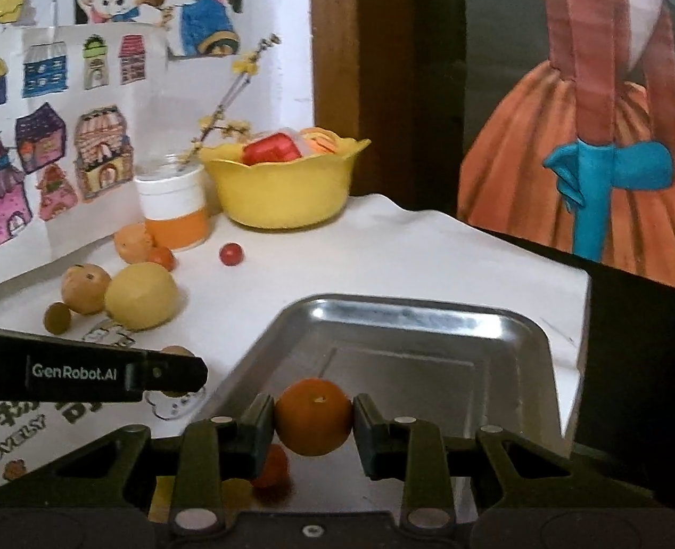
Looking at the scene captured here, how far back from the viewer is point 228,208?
482 mm

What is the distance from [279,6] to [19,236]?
20.01 inches

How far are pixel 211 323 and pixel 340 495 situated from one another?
0.632 ft

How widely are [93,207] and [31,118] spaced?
133mm

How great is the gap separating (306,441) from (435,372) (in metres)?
0.15

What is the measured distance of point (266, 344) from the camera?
284 mm

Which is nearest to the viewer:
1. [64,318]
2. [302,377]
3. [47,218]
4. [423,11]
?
[302,377]

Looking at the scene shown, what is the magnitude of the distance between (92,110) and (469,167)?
63.5 centimetres

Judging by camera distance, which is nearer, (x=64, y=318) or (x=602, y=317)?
(x=64, y=318)

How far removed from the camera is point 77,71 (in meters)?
0.32

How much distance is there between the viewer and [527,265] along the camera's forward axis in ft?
1.39

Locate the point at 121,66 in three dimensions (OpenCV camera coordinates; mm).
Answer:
(-245, -250, 369)

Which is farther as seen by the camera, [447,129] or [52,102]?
[447,129]

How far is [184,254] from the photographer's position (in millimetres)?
440

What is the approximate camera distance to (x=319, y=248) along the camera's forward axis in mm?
453

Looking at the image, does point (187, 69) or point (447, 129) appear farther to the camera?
point (447, 129)

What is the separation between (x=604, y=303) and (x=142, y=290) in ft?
2.58

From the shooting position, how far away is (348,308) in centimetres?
32.0

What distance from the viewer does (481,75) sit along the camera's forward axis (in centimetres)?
62.5

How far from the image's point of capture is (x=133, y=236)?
407 millimetres

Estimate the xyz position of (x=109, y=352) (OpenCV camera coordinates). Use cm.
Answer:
(-7.0, 2.3, 10.6)

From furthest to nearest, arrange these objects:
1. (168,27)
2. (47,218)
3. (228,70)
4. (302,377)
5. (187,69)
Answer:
(228,70) → (187,69) → (168,27) → (47,218) → (302,377)

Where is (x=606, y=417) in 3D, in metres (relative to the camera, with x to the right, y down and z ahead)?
(0.644, 0.317, 0.738)
